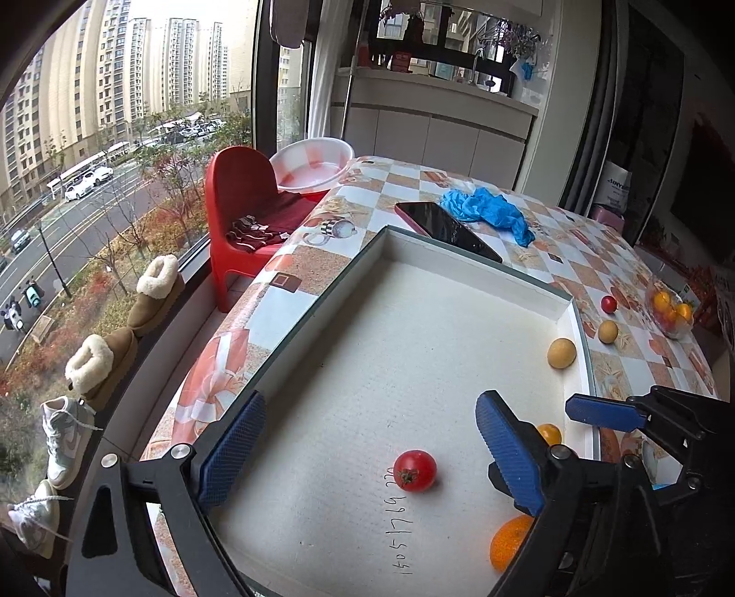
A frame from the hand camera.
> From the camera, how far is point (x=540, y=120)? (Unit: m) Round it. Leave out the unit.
1.07
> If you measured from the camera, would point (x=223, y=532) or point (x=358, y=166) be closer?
point (x=223, y=532)
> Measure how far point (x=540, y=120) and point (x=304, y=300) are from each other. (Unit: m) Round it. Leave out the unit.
1.66
